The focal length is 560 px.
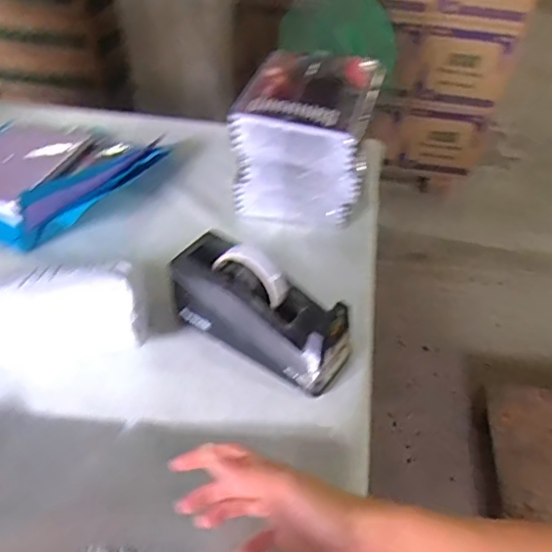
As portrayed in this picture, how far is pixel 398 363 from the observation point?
1.581 metres

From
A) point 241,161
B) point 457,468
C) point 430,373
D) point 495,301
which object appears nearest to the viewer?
point 241,161

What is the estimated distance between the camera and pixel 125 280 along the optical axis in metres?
0.582

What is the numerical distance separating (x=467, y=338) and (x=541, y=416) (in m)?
0.352

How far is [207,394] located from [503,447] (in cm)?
97.0

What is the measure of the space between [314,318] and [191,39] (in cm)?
109.2

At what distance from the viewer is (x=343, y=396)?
0.593 meters

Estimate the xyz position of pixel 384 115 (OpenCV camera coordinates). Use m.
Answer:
(0.363, -0.537, 1.869)

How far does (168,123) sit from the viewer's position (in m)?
0.936

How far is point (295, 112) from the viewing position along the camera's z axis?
0.679 m

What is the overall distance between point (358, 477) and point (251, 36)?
1.536 m

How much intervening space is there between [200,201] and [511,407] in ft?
3.216

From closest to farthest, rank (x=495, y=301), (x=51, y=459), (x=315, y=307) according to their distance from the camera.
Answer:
1. (x=51, y=459)
2. (x=315, y=307)
3. (x=495, y=301)

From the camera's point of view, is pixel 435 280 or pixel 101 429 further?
pixel 435 280

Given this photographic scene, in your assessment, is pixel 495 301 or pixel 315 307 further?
pixel 495 301

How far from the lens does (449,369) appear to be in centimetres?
160.4

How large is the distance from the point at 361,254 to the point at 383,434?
2.716 feet

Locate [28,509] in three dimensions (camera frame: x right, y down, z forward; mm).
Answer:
(-221, 209, 498)

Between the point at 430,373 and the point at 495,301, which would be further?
the point at 495,301

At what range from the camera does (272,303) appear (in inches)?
22.86

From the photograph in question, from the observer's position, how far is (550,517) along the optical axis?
3.977 feet

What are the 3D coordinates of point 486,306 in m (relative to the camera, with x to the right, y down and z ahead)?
(0.661, 0.097, 1.747)

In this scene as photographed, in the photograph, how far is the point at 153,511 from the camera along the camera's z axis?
50.3 centimetres
